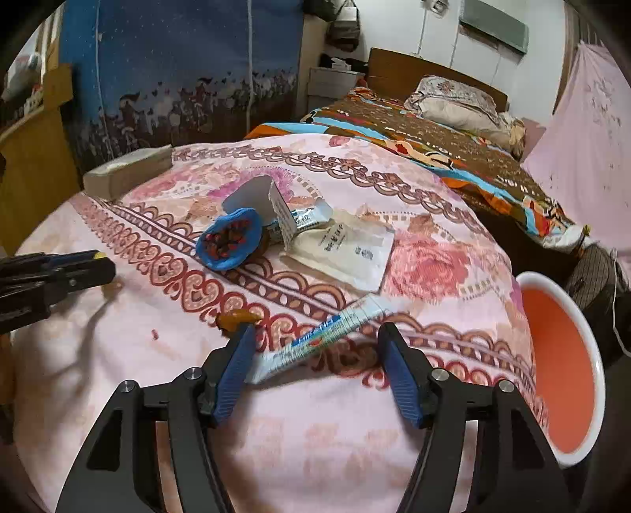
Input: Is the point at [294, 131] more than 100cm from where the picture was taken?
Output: no
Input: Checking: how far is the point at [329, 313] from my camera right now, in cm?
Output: About 13cm from the camera.
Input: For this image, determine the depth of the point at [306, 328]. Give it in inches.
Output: It's roughly 5in from the lens.
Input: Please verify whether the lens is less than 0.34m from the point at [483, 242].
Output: yes
